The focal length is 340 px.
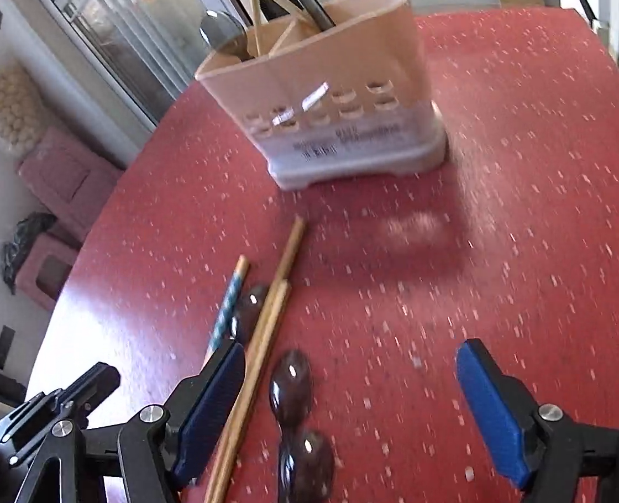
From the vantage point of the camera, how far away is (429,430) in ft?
0.509

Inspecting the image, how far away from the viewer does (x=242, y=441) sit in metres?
0.199

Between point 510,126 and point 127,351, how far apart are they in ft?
1.345

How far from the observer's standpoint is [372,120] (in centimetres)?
22.0

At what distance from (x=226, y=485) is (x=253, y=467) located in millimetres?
27

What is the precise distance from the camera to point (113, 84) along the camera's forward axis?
3.073 feet

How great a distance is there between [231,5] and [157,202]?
0.412 m

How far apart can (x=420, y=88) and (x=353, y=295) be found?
0.145 m

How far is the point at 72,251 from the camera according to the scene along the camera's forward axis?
1296 mm

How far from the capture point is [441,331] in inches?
7.11

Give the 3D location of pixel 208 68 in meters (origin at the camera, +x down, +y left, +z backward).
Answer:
(-0.141, 0.082, -0.229)

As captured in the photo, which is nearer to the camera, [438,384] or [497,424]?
[497,424]

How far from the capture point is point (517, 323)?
0.528 feet

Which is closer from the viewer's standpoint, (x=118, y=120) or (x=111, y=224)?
(x=111, y=224)

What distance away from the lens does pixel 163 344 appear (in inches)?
11.00

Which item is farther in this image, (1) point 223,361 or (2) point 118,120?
(2) point 118,120

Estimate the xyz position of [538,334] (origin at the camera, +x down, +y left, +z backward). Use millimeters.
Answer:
(46, -124, -152)

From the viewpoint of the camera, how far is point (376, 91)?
19.8 centimetres

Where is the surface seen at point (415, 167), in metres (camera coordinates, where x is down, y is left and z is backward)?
(-0.064, -0.080, -0.245)

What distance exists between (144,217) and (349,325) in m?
0.335

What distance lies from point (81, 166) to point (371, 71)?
152.1 centimetres

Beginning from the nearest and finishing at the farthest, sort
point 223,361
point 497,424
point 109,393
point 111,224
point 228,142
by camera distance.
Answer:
point 497,424 → point 223,361 → point 109,393 → point 228,142 → point 111,224

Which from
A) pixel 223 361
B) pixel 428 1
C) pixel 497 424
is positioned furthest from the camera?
pixel 428 1
